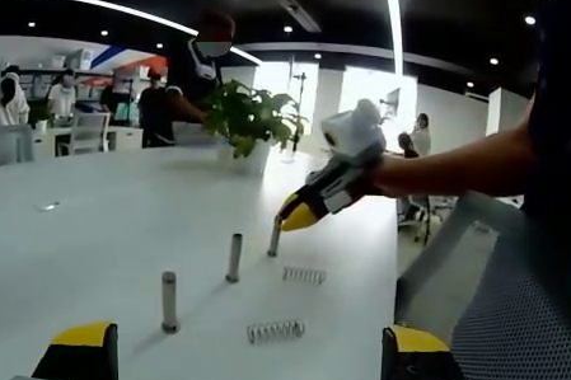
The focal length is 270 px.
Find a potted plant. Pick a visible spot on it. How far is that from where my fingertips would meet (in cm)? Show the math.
Where the fingertips would meet: pixel (264, 330), depth: about 11.6 cm
Potted plant: pixel (247, 118), depth: about 85.3 cm
Ahead = object depth - fingertip depth = 85.3 - 11.6 = 73.7 cm
Right of the fingertips: about -3.4 cm
Down from the fingertips: about -34.1 cm
Total distance = sqrt(ahead^2 + right^2 + down^2) = sqrt(73.7^2 + (-3.4)^2 + (-34.1)^2) = 81.3 cm
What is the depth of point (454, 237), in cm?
28.6
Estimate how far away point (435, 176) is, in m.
0.298
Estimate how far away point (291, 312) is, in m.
0.269
